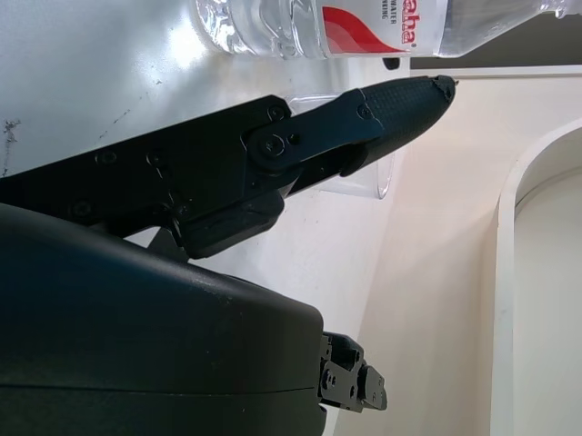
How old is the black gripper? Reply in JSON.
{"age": null, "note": "can't tell from the photo"}

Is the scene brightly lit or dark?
The scene is brightly lit, with a glare spot on the pale surface at the upper left.

Need depth of pixel x=363, y=28 from the camera. (Unit: cm)
roughly 14.3 cm

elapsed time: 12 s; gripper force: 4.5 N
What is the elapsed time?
The elapsed time is 12 s.

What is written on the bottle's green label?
The label is not green but white and red, and the visible text includes "aha" and "WATER".

